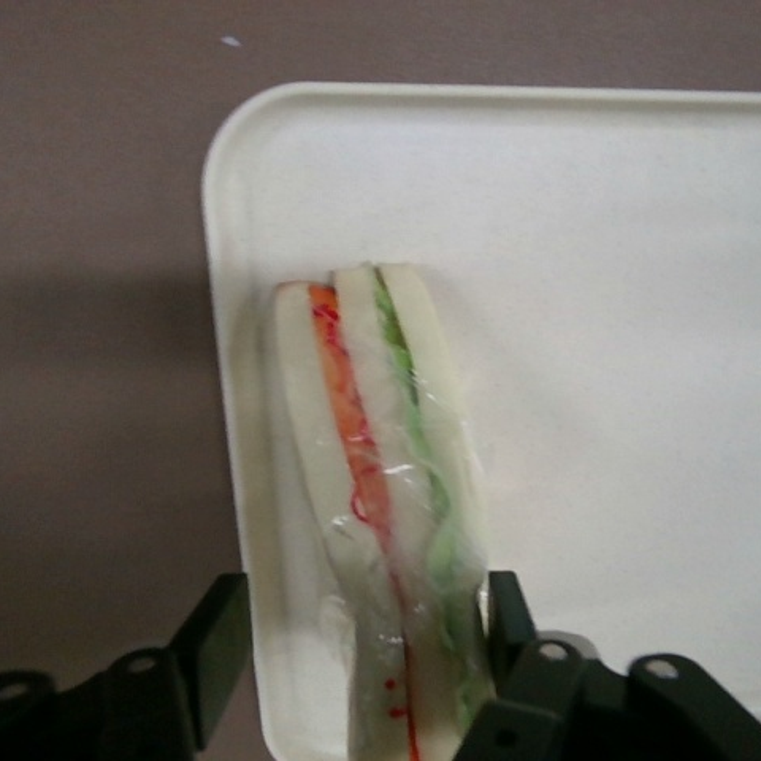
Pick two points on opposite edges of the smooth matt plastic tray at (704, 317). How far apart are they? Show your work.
Real size ≈ 20.9 cm
Opposite edges: (579, 89), (579, 633)
Size in the image = 633 - 89 = 544 px
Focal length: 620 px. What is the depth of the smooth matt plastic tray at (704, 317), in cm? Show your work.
Depth = focal length × real size / size in the image = 620 × 20.9 / 544 = 23.8 cm
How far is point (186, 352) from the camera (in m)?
0.21
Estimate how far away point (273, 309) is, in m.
0.21
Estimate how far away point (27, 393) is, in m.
0.21
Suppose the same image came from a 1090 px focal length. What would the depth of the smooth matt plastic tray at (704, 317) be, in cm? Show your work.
Depth = focal length × real size / size in the image = 1090 × 20.9 / 544 = 41.9 cm
